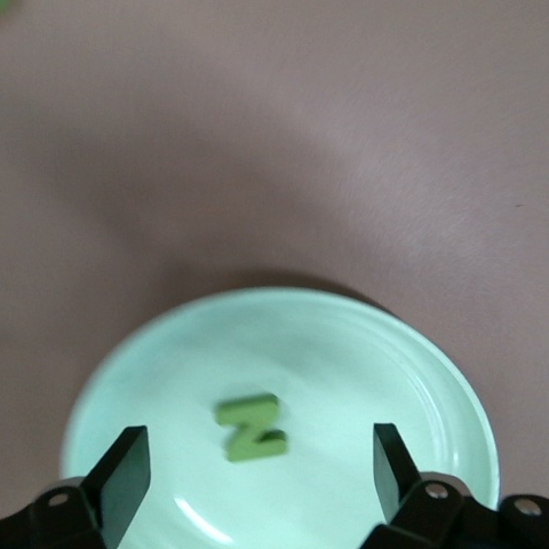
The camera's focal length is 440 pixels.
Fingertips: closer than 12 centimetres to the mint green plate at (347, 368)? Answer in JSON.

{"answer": true}

